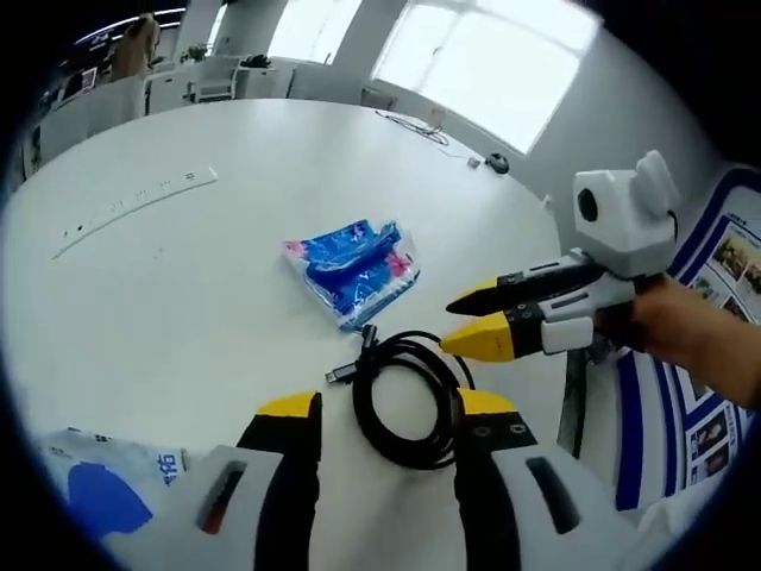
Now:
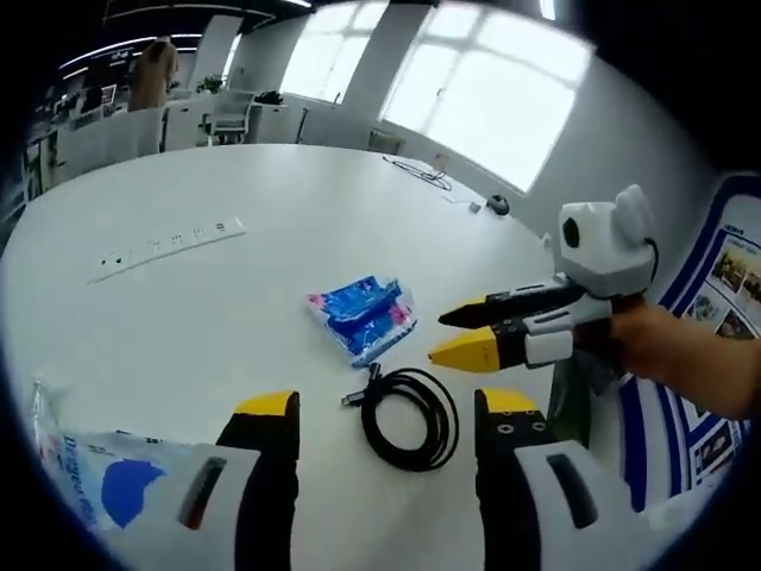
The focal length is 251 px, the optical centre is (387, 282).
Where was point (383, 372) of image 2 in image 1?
[380, 338]
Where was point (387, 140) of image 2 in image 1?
[379, 98]
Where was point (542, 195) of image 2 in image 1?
[543, 157]
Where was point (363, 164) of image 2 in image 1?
[354, 118]
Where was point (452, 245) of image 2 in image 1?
[453, 196]
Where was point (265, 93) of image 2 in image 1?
[252, 57]
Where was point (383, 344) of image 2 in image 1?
[379, 300]
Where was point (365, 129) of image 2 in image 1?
[357, 87]
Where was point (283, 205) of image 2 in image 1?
[264, 151]
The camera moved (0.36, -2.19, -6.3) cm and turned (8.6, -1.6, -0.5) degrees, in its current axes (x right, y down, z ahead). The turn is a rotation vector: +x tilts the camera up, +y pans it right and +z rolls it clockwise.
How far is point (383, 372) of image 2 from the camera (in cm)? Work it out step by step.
Match in image 1: (380, 338)
Lens distortion: small
With the camera's turn undone = (380, 338) rotated by (-8.6, 1.6, 0.5) degrees = (386, 379)
Shift in y = 379 - 372 = 7 px, too small to triangulate
Depth by eye: about 28.0 cm
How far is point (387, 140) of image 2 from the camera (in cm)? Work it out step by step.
Match in image 1: (379, 98)
Lens distortion: too large to triangulate
Depth by eye: about 212.5 cm
